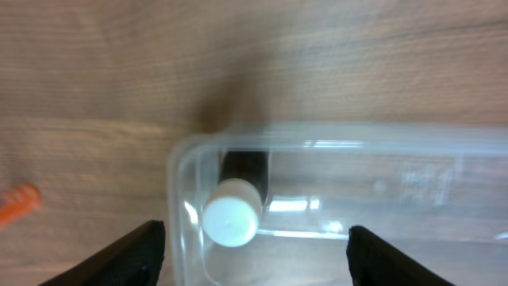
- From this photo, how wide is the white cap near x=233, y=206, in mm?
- The white cap near x=233, y=206: about 28 millimetres.
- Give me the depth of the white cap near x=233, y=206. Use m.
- That's 0.124 metres.
